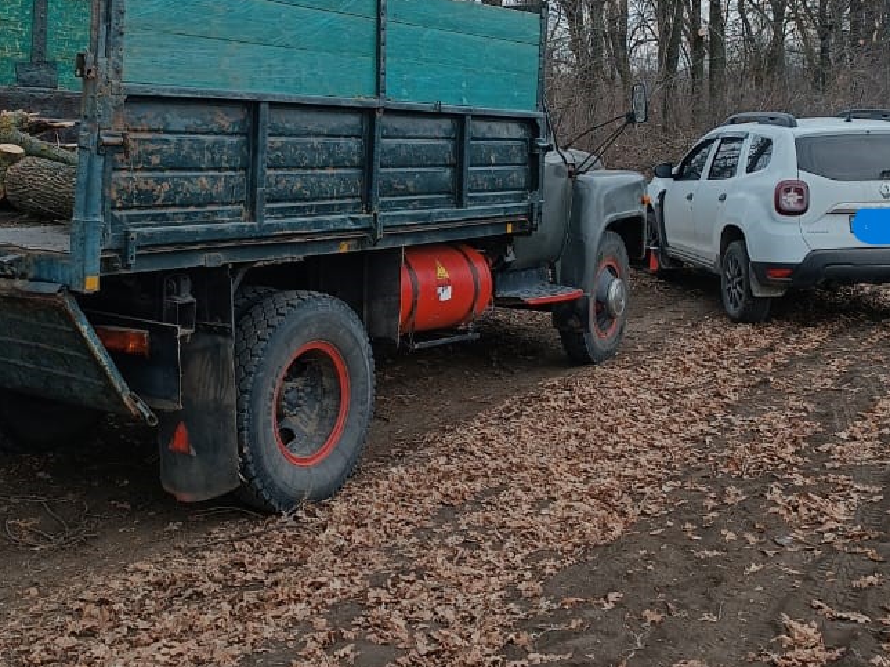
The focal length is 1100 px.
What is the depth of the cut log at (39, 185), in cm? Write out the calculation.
Edges: (4, 189), (75, 189)
Actual size ≈ 31.8 cm
Size in the image = 75 − 4 = 71 px
Depth = focal length × actual size ÷ size in the image = 1100 × 31.8 ÷ 71 = 492.7 cm
